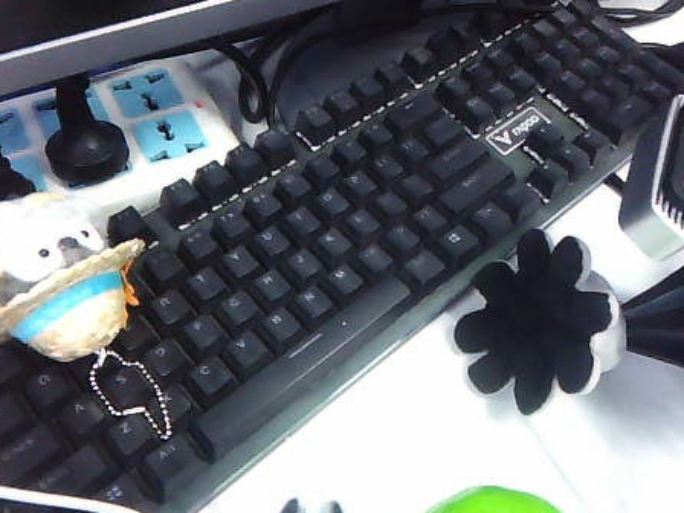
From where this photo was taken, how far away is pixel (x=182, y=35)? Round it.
About 28 centimetres from the camera.
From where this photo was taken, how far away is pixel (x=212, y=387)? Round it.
About 30 centimetres from the camera.
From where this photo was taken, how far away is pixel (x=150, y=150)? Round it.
About 38 centimetres from the camera.
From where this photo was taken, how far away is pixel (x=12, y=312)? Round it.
About 26 centimetres from the camera.
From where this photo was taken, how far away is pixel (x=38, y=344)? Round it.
About 28 centimetres from the camera.
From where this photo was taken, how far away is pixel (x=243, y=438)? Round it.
About 30 centimetres from the camera.
